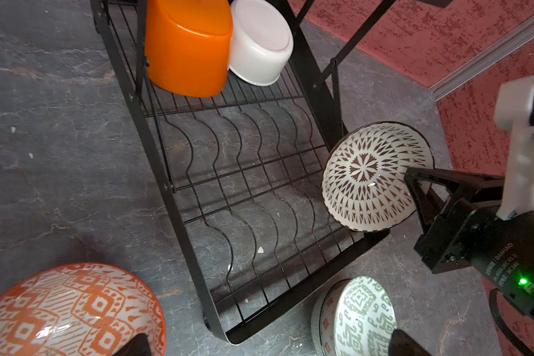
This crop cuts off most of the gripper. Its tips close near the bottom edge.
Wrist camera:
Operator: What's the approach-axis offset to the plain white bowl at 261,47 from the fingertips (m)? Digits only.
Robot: 0.320
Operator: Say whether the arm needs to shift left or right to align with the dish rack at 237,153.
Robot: left
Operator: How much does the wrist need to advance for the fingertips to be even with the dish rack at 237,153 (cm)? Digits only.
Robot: 28.7
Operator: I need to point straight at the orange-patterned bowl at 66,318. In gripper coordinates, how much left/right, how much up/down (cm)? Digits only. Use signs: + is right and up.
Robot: -16.8, -8.0
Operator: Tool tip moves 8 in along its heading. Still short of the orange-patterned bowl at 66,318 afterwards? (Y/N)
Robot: N
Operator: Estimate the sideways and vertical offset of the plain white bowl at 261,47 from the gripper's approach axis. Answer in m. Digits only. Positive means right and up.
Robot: -0.006, 0.123
